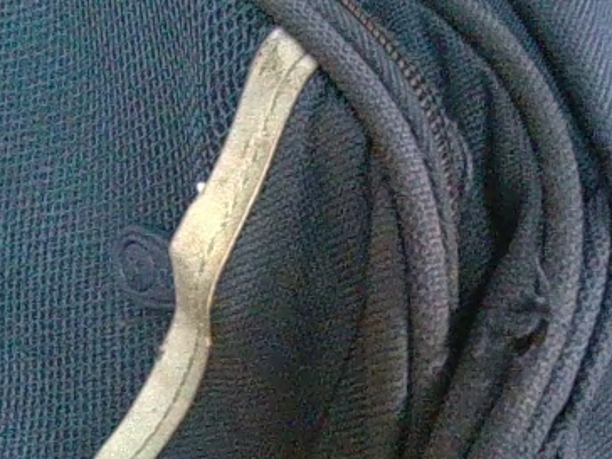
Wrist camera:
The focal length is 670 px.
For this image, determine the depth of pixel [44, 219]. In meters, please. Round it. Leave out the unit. 0.11
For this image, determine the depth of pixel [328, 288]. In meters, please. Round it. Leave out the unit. 0.09
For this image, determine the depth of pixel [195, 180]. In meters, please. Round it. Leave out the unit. 0.10
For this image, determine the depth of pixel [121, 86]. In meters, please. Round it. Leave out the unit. 0.10
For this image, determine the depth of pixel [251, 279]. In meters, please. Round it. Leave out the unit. 0.09
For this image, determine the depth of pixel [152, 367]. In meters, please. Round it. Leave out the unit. 0.10
